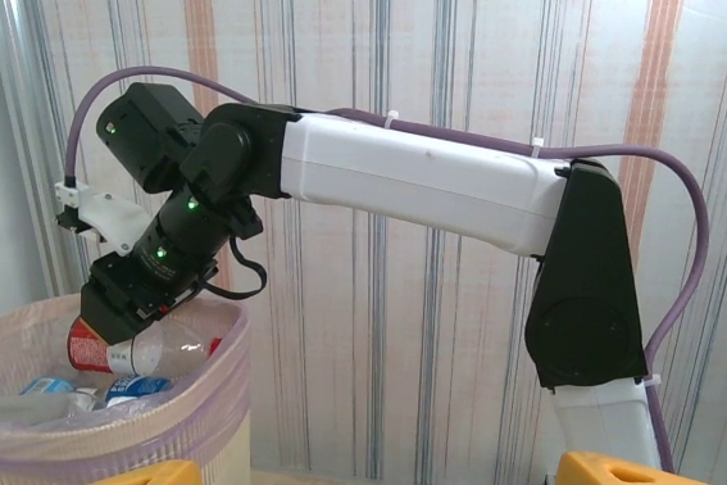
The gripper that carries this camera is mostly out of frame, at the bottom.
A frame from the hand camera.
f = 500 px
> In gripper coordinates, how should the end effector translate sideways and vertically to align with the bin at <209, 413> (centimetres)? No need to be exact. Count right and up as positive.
(-12, -18)
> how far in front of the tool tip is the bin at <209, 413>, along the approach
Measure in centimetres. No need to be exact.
23
